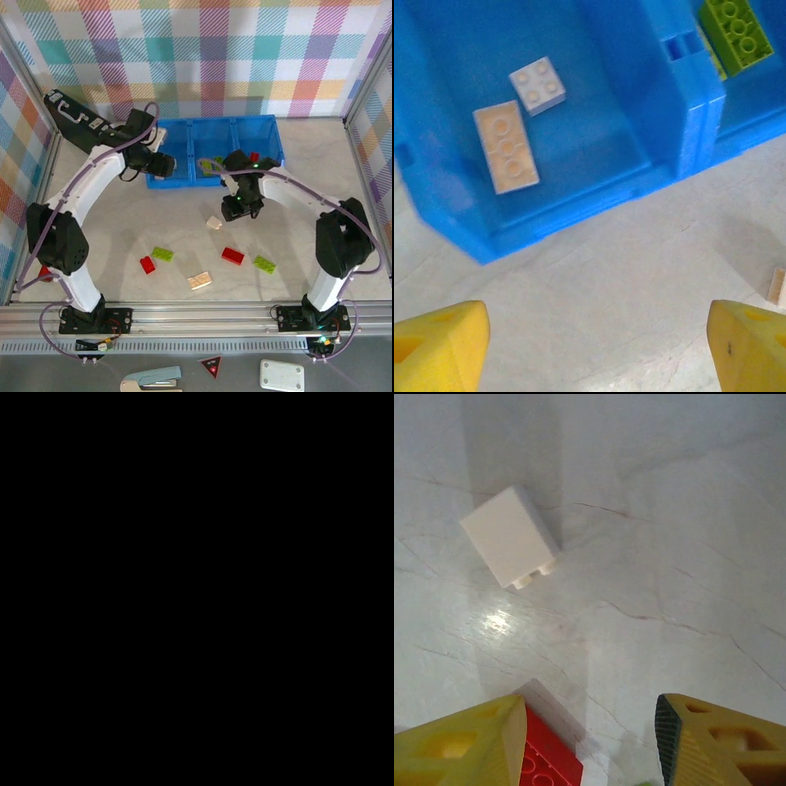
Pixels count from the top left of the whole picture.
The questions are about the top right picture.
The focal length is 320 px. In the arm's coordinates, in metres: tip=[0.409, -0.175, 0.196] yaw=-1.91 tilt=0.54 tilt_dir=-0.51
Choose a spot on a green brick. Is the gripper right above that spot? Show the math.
Green brick: pixel (738, 31)
Spot straight below the gripper: (575, 256)
Gap right in the image ≈ 0.135 m
Gap up in the image ≈ 0.185 m
Image right, in the arm's axes = (cos(yaw), sin(yaw)) = (cos(-1.91), sin(-1.91)) = (-0.333, -0.943)
Image up, in the arm's axes = (-sin(yaw), cos(yaw)) = (0.943, -0.333)
Move = gap right * image right + gap up * image up = 0.135 * (-0.333, -0.943) + 0.185 * (0.943, -0.333) = (0.130, -0.189) m
Goal = tip + move = (0.409, -0.175) + (0.130, -0.189) = (0.539, -0.364) m
Distance to move = sqrt(0.130^2 + (-0.189)^2) = 0.229 m
Lined up (within 0.02 m)? 0.229 >= 0.02, so no
